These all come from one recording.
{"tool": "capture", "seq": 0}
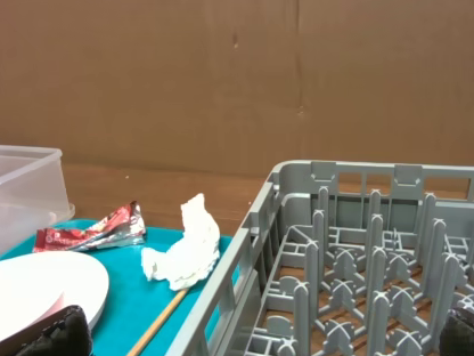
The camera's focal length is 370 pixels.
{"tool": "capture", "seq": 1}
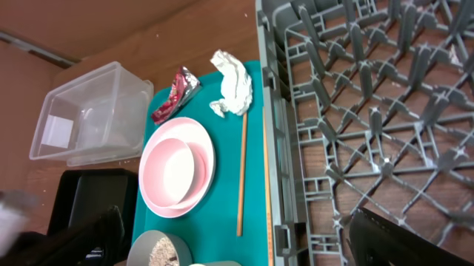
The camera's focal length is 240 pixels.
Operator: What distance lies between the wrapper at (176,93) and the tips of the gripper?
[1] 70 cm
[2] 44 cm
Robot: [2] 44 cm
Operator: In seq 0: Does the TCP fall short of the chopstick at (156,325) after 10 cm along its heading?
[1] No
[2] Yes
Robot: [2] Yes
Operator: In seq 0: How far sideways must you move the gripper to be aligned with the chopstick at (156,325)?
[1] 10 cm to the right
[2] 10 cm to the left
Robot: [2] 10 cm to the left
